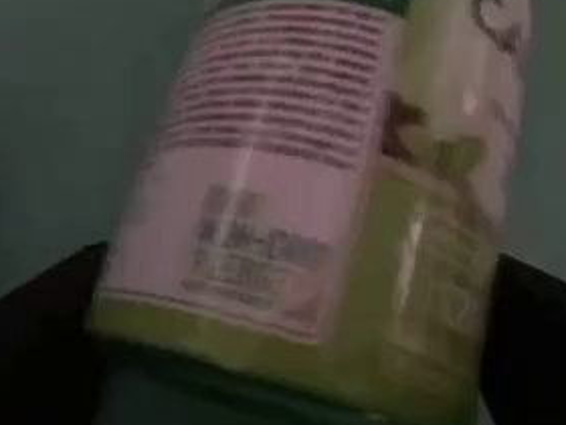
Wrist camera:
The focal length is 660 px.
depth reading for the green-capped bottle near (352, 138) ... 6.9 cm
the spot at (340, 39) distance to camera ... 7.2 cm
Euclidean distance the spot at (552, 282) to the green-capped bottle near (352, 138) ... 4.0 cm
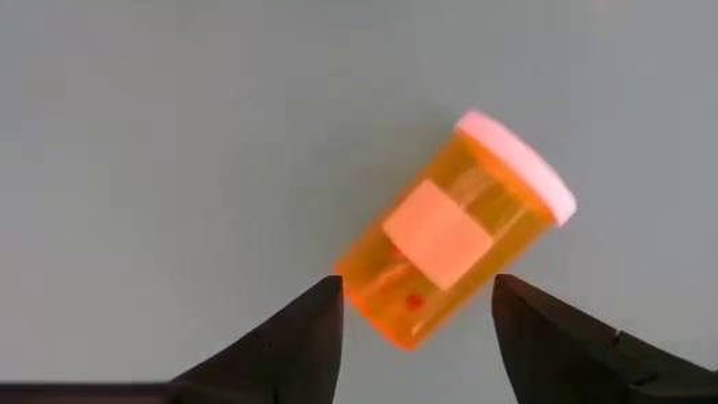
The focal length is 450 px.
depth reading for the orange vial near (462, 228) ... 12.3 cm
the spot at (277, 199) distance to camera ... 15.9 cm
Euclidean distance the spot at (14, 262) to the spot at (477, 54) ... 17.7 cm
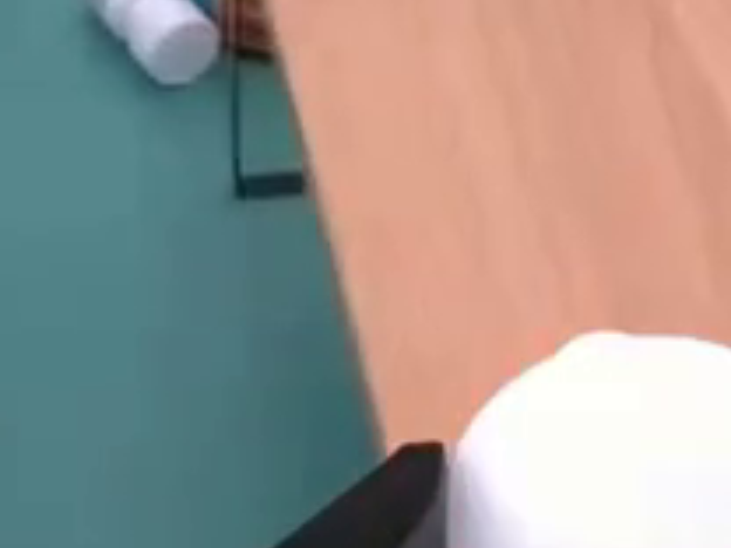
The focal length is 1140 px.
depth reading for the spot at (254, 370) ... 42.3 cm
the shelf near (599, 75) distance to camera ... 31.6 cm
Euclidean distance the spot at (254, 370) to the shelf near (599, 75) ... 17.5 cm
